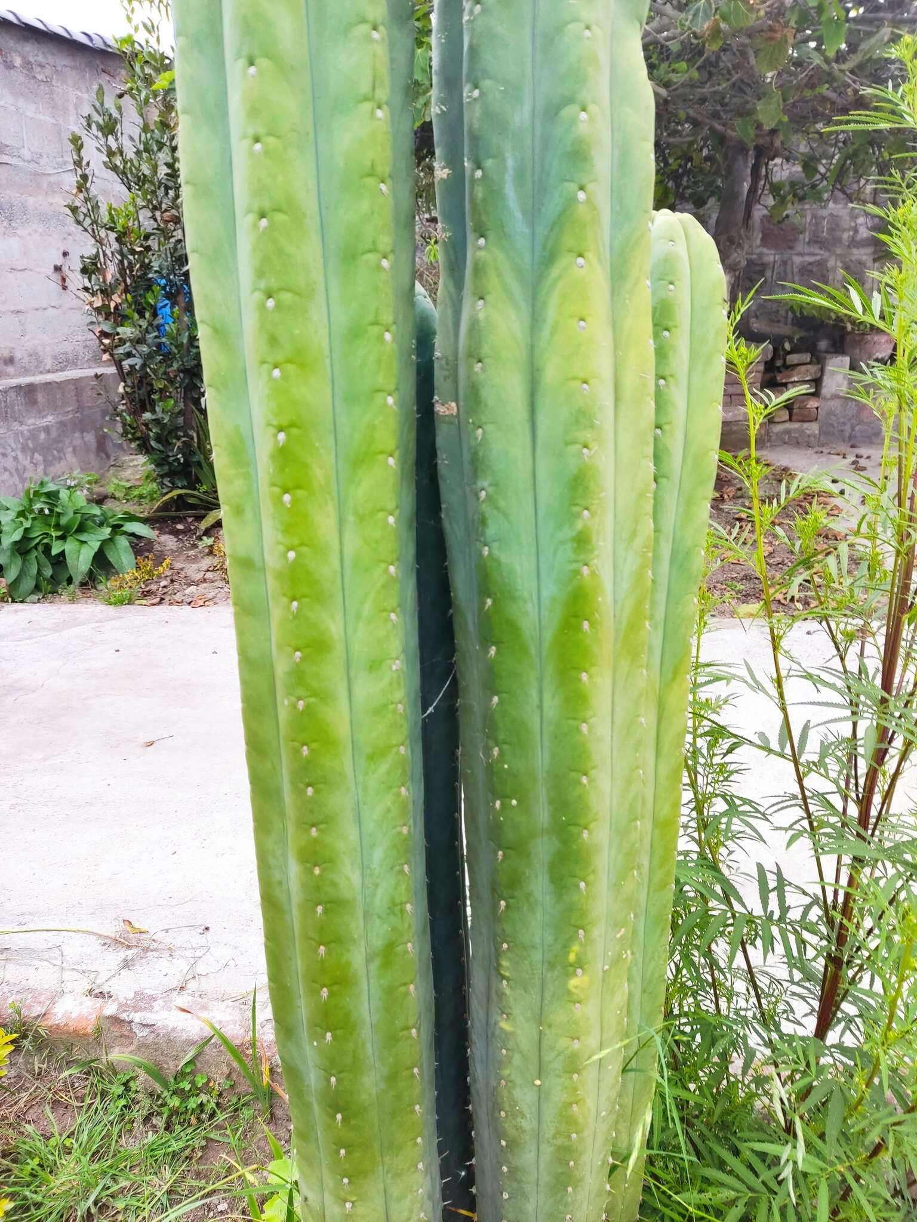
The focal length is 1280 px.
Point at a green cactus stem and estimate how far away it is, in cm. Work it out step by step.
Location: (674, 629)
Edge pixels: (630, 1216), (696, 226)
Size in pixels = sqrt((696 - 630)^2 + (1216 - 226)^2) = 992 px
Physical size ≈ 78.0 cm
Distance from the camera = focal length * physical size / size in pixels = 1280 * 78.0 / 992 = 100.6 cm
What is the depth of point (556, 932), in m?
0.970
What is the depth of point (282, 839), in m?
0.961
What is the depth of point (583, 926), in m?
0.969
